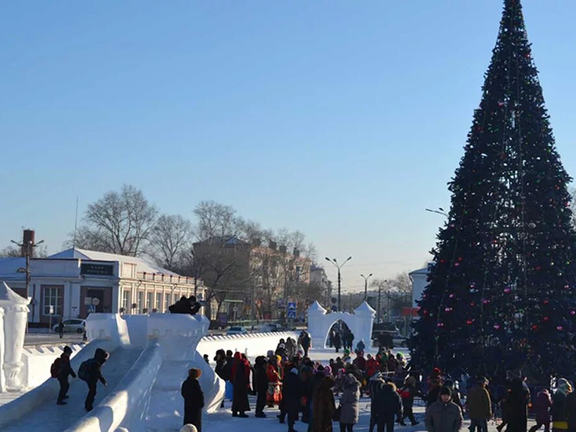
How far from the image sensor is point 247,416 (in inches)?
786

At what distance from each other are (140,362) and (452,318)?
27.4 feet

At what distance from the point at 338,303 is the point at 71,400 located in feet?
190

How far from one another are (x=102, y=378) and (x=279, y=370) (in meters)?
7.51

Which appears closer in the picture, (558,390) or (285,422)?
(558,390)

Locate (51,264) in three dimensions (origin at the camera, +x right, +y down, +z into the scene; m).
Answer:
(-17.55, 3.59, 72.76)

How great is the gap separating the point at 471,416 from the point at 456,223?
644 centimetres

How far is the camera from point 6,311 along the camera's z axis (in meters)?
26.0

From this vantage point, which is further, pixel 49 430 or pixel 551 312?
pixel 551 312

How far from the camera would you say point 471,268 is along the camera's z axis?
2111 centimetres

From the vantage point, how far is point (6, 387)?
2564 centimetres

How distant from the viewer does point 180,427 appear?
15.5 metres

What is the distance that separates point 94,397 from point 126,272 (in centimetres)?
6152

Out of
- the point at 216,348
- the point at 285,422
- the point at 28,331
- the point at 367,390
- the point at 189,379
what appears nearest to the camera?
the point at 189,379

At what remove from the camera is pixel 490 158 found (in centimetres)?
2128

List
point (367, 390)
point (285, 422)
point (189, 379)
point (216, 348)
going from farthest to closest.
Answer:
point (216, 348)
point (367, 390)
point (285, 422)
point (189, 379)

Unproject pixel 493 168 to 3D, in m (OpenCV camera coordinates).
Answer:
(4.42, -1.03, 21.22)

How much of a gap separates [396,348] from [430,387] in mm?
38711

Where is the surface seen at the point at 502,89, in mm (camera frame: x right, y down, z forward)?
(4670, -2762, 21457)

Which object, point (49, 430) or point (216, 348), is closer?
point (49, 430)

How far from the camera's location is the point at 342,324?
182ft

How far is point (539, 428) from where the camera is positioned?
698 inches

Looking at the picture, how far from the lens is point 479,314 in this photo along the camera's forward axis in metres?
20.9
